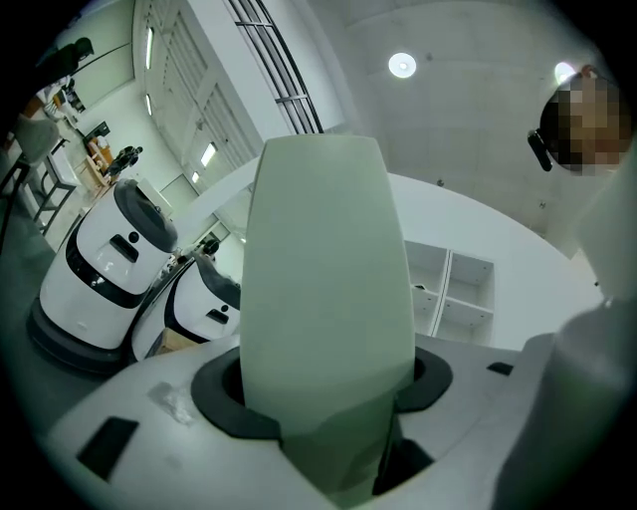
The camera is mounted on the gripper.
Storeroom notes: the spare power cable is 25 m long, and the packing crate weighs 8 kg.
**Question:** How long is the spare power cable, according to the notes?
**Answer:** The spare power cable is 25 m long.

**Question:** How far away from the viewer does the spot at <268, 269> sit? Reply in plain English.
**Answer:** The scene depth at the spot at <268, 269> is 2.6 in.

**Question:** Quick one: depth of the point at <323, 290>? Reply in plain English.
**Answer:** As far as I can tell, the point at <323, 290> is 2.5 in from the camera.

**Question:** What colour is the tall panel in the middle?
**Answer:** Pale grey-green.

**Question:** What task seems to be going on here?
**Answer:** Someone seems to be handling or working around the equipment, but the exact task isn't clear.

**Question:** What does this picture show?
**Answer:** A fisheye view of a bright indoor room with a tall pale green panel up close, white and black rounded machines on the left, white shelves behind, and a person with a blurred face at the upper right.

